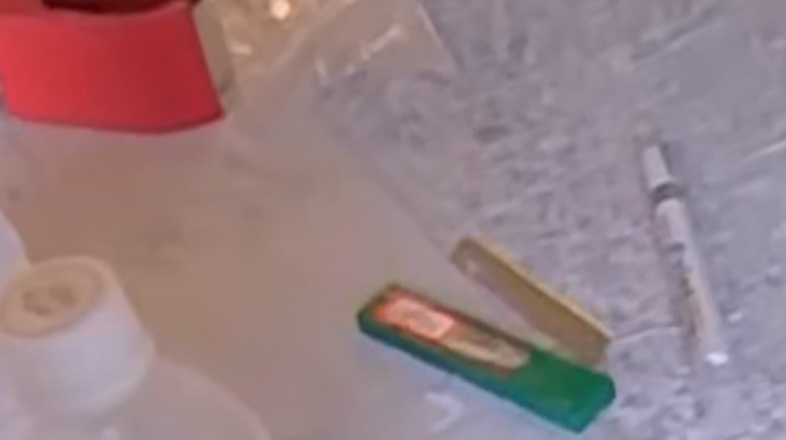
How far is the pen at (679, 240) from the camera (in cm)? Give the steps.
Opposite edges: (648, 143), (715, 366)
Physical size parallel to the image plane ≈ 9.7 cm
Size in pixels = √((715 - 648)² + (366 - 143)²) = 233 px
Focal length ≈ 1580 px
Distance from the camera = focal length × physical size / size in pixels = 1580 × 9.7 / 233 = 65.8 cm
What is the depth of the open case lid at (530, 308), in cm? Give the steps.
Opposite edges: (456, 243), (606, 354)
Physical size parallel to the image plane ≈ 7.9 cm
Size in pixels = √((606 - 456)² + (354 - 243)²) = 187 px
Distance from the camera = focal length × physical size / size in pixels = 1580 × 7.9 / 187 = 66.7 cm
